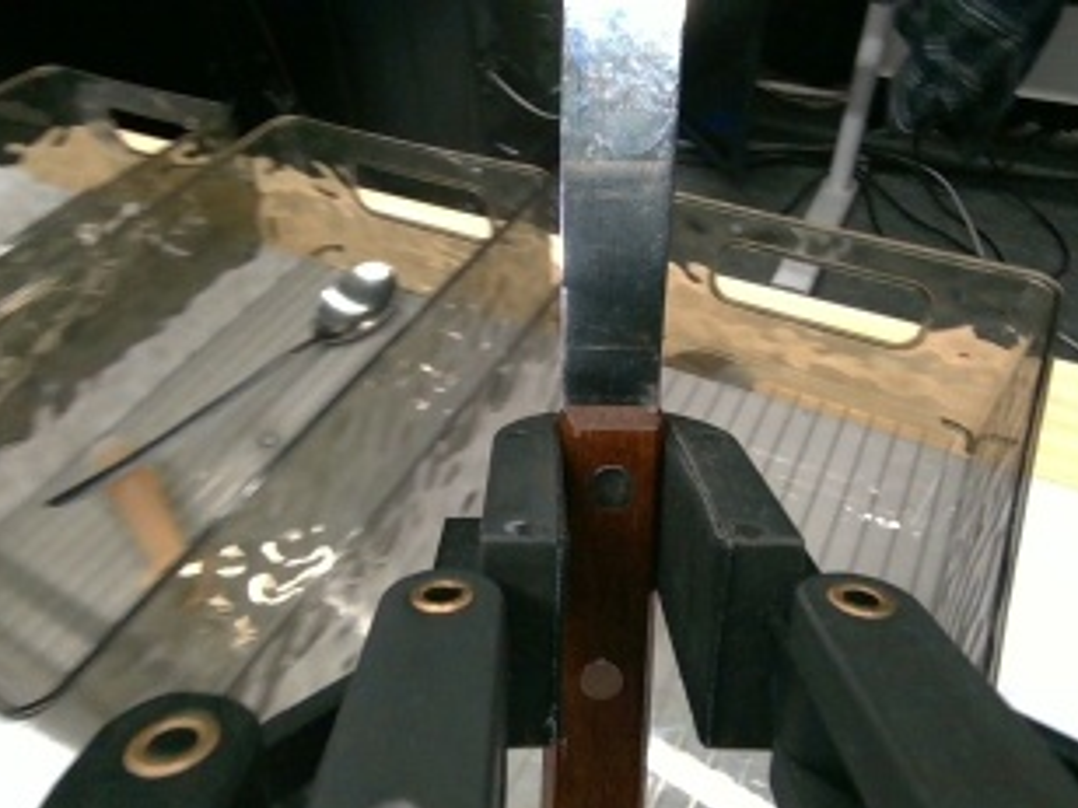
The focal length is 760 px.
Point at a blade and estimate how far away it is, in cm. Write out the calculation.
Location: (621, 33)
Edges: (562, 201), (671, 204)
Size in the image = √((671 - 562)² + (204 - 201)²) = 109 px
True size ≈ 1.2 cm
Depth = focal length · true size / size in the image = 760 · 1.2 / 109 = 8.4 cm
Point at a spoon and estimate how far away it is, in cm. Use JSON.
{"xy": [355, 309], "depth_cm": 36.4}
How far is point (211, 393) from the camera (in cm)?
35.1
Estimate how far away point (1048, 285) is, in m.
0.254
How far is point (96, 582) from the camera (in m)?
0.287
